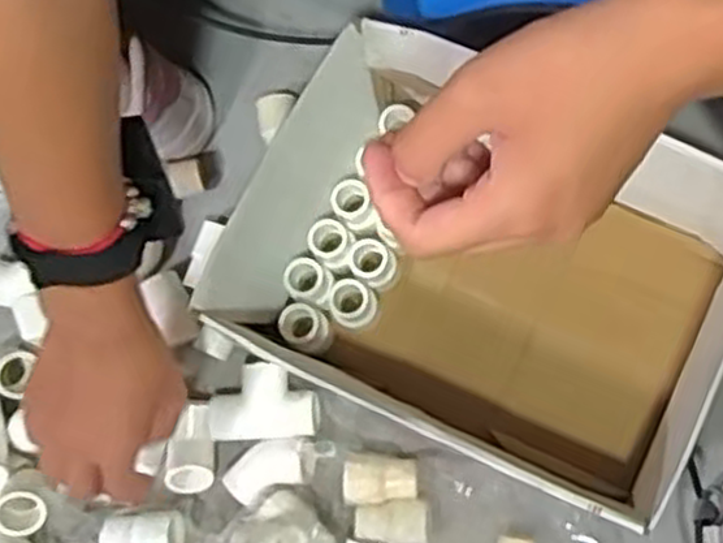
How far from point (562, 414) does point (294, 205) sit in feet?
0.77

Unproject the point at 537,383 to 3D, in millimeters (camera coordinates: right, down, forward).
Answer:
(127, 79, 647)

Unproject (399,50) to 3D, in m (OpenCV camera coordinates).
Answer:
(0.028, -0.147, 0.617)

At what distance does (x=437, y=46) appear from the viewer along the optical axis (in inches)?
23.56

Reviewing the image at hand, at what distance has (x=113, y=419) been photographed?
544 mm

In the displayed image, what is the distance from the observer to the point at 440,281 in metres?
0.67

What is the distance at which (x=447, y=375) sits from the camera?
2.143 ft

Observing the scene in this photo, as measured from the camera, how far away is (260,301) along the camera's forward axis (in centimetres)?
62.6

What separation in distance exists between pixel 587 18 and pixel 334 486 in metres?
0.43

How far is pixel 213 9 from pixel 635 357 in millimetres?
420

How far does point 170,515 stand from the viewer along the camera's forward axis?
657 millimetres

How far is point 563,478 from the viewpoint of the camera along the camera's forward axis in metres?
0.62

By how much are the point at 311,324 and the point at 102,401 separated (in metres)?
0.16

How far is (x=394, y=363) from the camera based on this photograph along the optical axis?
2.150ft

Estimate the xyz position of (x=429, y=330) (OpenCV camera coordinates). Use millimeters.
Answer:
(52, 41, 661)

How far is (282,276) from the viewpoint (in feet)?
2.10
